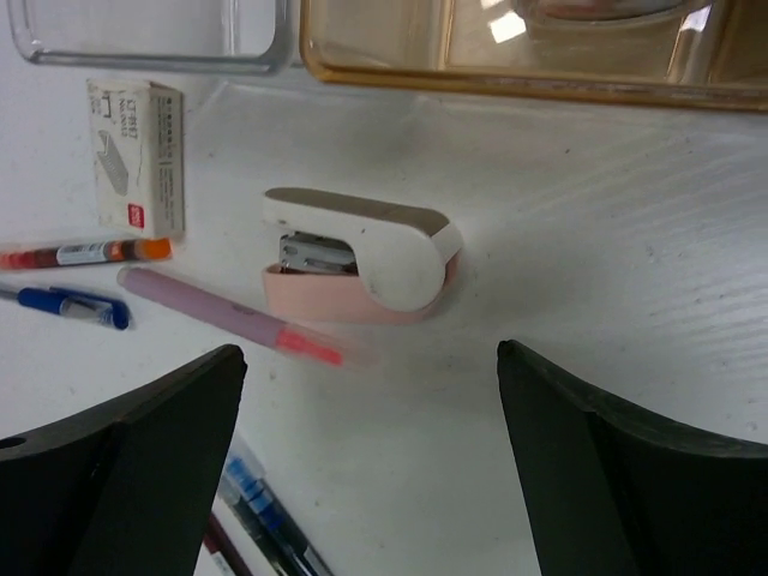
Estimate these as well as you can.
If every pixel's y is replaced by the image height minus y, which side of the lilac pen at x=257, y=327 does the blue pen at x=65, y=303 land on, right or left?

Left

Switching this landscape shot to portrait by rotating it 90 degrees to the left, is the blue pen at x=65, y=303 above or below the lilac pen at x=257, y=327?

Below

